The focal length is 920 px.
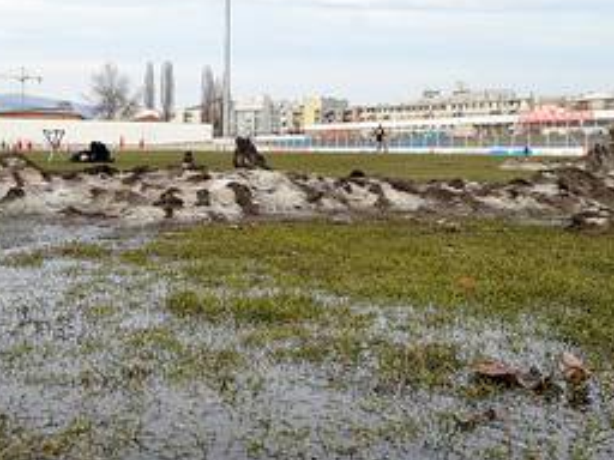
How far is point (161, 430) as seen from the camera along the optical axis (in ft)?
17.5

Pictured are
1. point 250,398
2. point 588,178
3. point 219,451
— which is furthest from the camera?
point 588,178

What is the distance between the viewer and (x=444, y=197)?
24078 mm

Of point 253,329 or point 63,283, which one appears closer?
point 253,329

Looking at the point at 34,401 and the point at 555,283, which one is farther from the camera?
the point at 555,283

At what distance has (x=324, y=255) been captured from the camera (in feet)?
44.9

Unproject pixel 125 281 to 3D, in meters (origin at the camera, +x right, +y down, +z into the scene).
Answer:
(-2.17, 0.62, 10.90)

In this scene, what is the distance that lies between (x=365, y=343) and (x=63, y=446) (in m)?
3.44

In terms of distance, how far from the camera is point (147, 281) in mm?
10942

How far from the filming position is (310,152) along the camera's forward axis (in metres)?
77.5

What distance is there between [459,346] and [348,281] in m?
3.36

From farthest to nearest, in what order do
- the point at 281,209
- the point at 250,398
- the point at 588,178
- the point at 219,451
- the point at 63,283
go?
the point at 588,178
the point at 281,209
the point at 63,283
the point at 250,398
the point at 219,451

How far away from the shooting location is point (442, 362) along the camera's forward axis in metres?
7.28

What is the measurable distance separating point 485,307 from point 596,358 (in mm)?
2128

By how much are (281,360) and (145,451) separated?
7.55 ft

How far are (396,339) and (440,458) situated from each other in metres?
2.93

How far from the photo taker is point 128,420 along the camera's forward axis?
5.46 meters

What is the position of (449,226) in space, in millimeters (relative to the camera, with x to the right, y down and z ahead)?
(2678, -58, 18473)

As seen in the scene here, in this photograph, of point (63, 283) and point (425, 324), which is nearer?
point (425, 324)

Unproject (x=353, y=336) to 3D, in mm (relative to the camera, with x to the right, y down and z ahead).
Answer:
(382, 920, 8085)

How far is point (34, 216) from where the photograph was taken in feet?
65.0

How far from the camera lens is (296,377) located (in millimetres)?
6680

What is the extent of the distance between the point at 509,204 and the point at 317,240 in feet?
31.5
